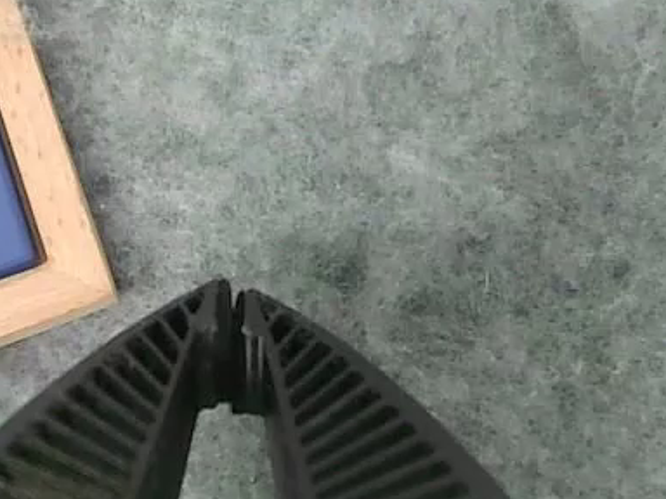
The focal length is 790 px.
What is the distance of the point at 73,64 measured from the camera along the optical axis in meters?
0.167

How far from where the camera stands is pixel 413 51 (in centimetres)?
17.7

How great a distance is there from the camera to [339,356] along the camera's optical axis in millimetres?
109

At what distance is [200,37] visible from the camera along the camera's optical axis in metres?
0.173

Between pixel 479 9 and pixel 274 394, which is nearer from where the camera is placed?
pixel 274 394

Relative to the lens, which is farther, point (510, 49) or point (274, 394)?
point (510, 49)

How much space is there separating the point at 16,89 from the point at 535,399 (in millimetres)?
122

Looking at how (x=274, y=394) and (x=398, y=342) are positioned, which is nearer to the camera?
(x=274, y=394)

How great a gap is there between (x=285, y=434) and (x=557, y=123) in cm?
11.1

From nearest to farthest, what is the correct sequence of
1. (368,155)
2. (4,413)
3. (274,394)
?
(274,394) < (4,413) < (368,155)

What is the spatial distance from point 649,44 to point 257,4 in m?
0.091

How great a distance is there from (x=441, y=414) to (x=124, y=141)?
0.086 metres

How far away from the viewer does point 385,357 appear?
0.163 m

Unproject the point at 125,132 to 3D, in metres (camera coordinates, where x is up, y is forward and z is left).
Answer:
(0.025, 0.165, 0.045)

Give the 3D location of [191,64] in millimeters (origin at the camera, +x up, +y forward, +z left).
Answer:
(41, 171, 31)

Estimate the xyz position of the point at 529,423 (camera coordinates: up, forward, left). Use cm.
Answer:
(-3.4, 16.5, -3.9)

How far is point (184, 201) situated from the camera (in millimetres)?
163

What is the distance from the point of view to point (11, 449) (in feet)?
0.290

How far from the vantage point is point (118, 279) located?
0.517 feet

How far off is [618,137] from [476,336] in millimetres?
56

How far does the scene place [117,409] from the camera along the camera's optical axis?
9.7cm

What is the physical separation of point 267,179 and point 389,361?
4.5 centimetres

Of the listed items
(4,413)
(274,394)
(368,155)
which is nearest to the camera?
(274,394)
